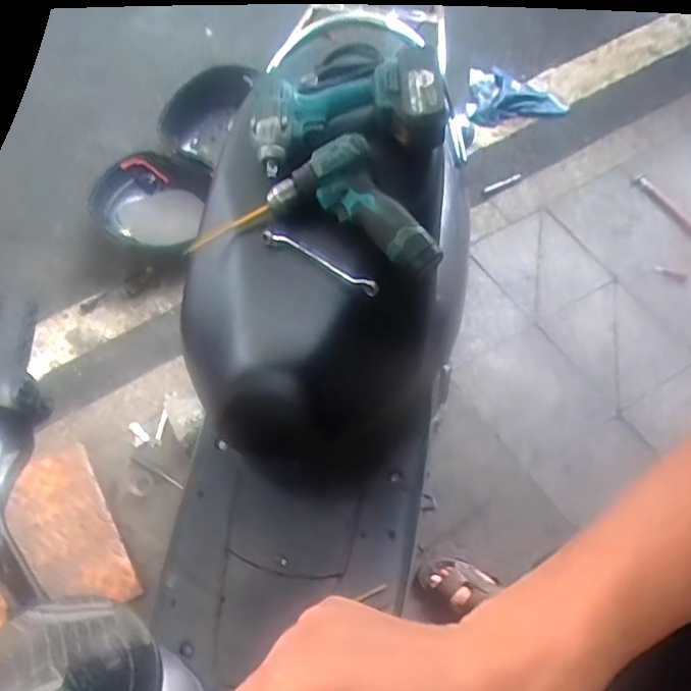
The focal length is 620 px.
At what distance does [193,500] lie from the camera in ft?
3.33

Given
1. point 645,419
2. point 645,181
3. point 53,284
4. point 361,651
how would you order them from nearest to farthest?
point 361,651
point 645,419
point 53,284
point 645,181

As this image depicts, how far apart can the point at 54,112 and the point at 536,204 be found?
144.3cm

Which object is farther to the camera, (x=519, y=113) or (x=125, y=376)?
(x=519, y=113)

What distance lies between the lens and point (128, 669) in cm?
37.2

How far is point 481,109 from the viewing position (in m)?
2.02

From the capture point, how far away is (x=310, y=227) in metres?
0.76

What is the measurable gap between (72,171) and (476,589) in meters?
1.43

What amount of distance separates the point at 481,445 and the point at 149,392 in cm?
77.8

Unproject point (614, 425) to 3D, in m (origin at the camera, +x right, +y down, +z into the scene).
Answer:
(0.647, 0.193, 1.498)

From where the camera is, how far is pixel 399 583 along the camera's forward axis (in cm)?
99.1

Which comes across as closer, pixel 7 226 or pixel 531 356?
pixel 531 356

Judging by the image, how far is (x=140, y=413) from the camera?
1456 millimetres

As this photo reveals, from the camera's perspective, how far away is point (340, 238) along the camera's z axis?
2.469 ft

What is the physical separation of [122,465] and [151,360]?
0.33 meters

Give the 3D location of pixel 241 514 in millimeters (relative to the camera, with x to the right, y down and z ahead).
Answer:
(-167, 270, 993)

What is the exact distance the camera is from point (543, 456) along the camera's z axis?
140.4 cm

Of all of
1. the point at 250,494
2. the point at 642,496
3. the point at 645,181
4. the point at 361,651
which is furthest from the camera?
the point at 645,181

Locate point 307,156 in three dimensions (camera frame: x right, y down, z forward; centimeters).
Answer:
(-4.7, -23.3, 76.7)

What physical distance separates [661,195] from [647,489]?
6.633 ft

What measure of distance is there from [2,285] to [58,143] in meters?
0.45

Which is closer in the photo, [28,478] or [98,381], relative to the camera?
[28,478]

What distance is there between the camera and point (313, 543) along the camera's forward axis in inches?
39.19
